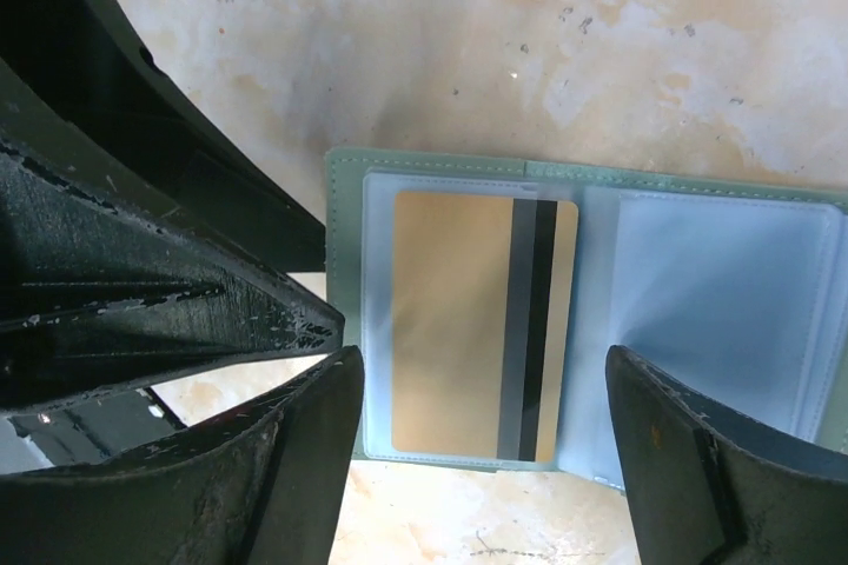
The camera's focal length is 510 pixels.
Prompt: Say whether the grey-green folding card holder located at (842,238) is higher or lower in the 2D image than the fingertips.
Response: Higher

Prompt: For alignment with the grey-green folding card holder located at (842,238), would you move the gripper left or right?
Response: Right

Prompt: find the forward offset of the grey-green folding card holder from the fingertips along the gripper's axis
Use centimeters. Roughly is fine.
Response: 1 centimeter

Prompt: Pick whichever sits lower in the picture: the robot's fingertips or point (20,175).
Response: The robot's fingertips

